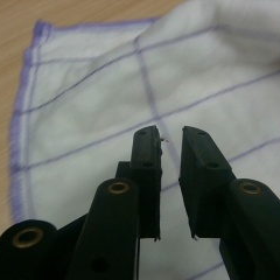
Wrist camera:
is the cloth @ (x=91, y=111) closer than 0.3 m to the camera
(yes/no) yes
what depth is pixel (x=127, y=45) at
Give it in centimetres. ~20.3 cm
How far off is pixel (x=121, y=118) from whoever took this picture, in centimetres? ~16.9 cm
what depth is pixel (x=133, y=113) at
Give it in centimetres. ~17.0 cm
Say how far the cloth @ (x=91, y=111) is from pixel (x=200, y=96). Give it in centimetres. ~7.5 cm
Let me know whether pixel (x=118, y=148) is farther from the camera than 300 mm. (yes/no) no
